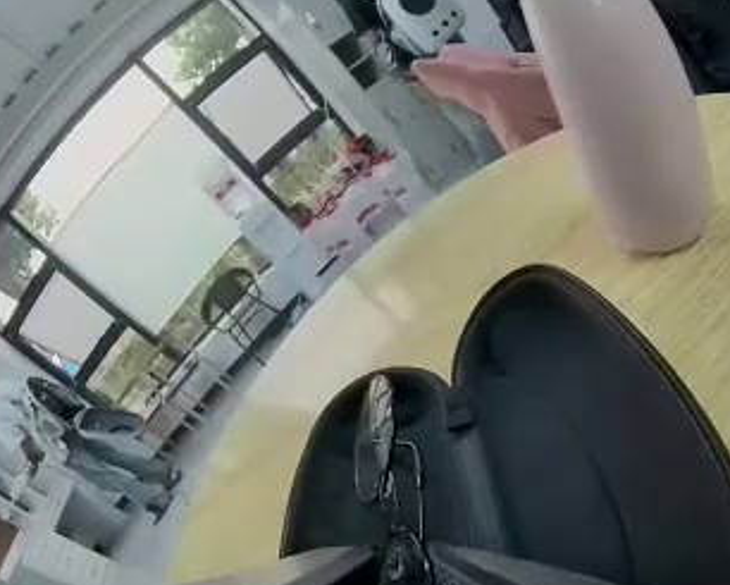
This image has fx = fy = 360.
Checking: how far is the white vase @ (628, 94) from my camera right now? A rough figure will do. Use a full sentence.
From the lens, the white vase @ (628, 94) is about 0.1 m away.
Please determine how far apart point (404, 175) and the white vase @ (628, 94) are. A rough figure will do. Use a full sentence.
Going straight from point (404, 175) to the white vase @ (628, 94) covers 2.8 m.
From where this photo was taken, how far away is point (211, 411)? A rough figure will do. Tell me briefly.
The picture puts point (211, 411) at a depth of 2.8 m.
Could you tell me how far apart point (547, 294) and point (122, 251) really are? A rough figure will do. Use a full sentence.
A string stretched from point (547, 294) to point (122, 251) would measure 3.5 m.
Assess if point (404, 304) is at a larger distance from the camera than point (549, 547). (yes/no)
Yes
